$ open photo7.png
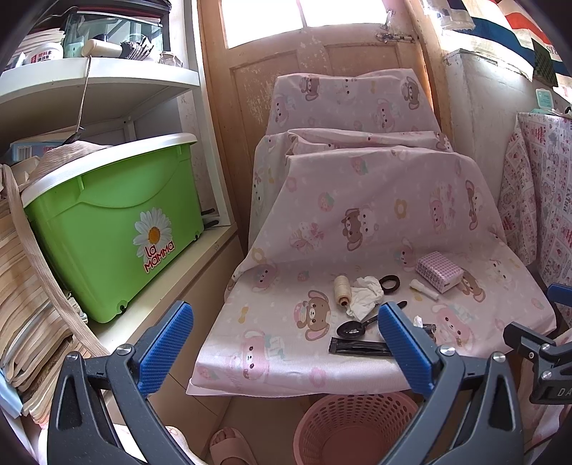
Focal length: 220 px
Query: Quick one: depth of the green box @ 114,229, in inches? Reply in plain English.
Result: Seen from the camera, the green box @ 114,229 lies at a depth of 11.4 inches.
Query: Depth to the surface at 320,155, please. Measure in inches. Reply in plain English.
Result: The distance from the camera to the surface at 320,155 is 13.6 inches.
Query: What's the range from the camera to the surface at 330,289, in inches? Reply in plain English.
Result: The distance between the lens and the surface at 330,289 is 13.3 inches.
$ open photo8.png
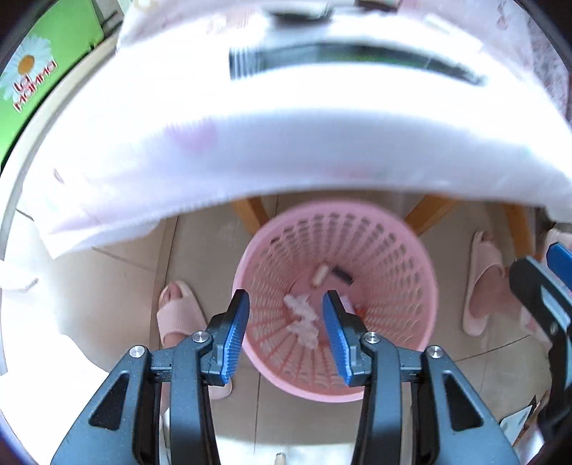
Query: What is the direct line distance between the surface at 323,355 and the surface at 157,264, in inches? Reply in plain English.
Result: The real-world distance between the surface at 323,355 and the surface at 157,264 is approximately 15.5 inches.
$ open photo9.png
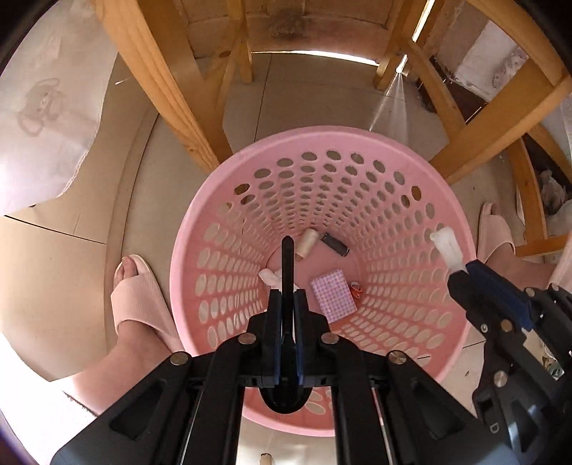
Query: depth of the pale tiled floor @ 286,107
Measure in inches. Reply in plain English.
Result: From where the picture was taken, the pale tiled floor @ 286,107 is about 16.2 inches away.
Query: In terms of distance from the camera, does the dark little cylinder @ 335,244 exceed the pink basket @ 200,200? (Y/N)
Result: Y.
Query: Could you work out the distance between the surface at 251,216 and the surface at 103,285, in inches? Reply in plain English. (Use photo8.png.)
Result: The surface at 103,285 lies at a distance from the surface at 251,216 of about 11.1 inches.
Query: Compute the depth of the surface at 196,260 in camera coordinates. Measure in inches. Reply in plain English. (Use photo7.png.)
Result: The surface at 196,260 lies at roughly 18.1 inches from the camera.
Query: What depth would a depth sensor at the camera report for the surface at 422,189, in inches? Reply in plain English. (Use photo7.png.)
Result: Along the camera's viewing axis, the surface at 422,189 is 12.5 inches out.
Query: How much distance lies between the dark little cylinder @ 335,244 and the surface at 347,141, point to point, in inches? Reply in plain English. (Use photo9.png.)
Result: Taking depth into account, the dark little cylinder @ 335,244 and the surface at 347,141 are 8.3 inches apart.
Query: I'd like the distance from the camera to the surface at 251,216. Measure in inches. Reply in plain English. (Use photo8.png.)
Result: The surface at 251,216 is at a depth of 13.2 inches.
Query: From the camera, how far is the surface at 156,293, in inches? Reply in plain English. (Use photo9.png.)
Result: Relative to the camera, the surface at 156,293 sits at a depth of 12.7 inches.
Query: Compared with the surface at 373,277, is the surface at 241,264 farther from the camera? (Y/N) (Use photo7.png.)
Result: Y.
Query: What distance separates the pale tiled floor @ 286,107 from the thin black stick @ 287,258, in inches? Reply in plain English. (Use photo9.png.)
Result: Between the pale tiled floor @ 286,107 and the thin black stick @ 287,258, the distance is 16.3 inches.
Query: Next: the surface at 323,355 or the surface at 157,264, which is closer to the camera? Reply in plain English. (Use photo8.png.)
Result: Between the surface at 323,355 and the surface at 157,264, the lens is nearest to the surface at 323,355.
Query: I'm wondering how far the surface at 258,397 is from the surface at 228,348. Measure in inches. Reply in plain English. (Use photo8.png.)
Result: In the real scene, the surface at 228,348 and the surface at 258,397 are separated by 17.0 inches, point to point.
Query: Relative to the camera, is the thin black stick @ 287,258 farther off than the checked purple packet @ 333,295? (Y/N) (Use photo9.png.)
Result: N.
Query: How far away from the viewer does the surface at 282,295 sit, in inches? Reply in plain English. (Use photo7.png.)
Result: In camera coordinates, the surface at 282,295 has a depth of 13.7 inches.
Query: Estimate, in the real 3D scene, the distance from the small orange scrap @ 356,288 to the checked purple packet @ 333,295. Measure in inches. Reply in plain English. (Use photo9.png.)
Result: The actual distance between the small orange scrap @ 356,288 and the checked purple packet @ 333,295 is close to 1.8 inches.
